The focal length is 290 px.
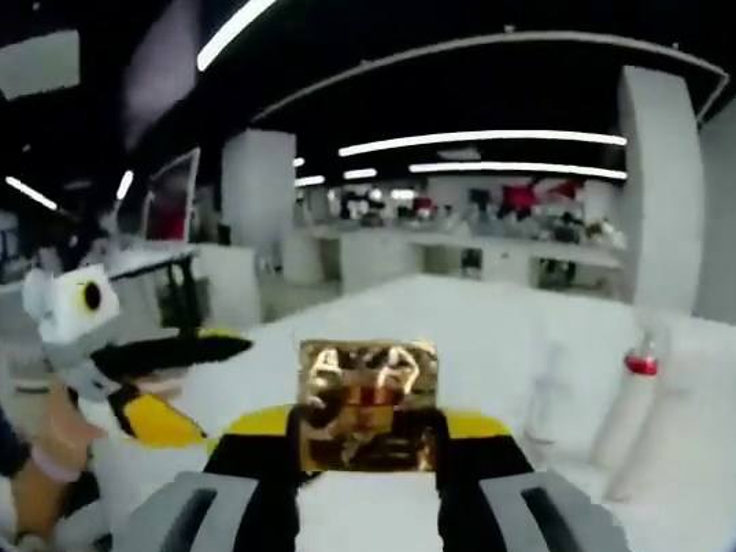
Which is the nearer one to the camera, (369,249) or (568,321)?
(568,321)

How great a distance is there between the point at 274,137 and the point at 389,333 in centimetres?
435.5

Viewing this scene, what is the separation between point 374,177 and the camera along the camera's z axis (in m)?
4.815

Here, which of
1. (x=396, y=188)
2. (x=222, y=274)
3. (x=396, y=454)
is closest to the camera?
(x=396, y=454)

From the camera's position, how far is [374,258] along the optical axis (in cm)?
294.3

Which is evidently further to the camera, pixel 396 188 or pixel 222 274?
pixel 396 188

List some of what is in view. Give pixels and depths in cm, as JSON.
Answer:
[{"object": "shiny gold box", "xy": [368, 406], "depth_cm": 9.9}]

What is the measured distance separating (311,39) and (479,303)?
301.0cm

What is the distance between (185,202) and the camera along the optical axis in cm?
58.4

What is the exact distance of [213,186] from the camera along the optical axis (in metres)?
4.430

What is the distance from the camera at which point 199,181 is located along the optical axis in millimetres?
4383

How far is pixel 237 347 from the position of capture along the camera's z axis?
23.2 cm

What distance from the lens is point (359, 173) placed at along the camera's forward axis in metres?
4.840

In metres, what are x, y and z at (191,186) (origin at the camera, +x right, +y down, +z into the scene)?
(-0.424, -0.217, 0.584)

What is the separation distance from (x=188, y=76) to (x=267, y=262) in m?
3.941

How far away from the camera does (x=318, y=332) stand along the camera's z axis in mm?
618

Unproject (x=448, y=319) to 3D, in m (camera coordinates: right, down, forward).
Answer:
(0.198, 0.107, 0.688)

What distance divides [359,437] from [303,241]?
3748 millimetres
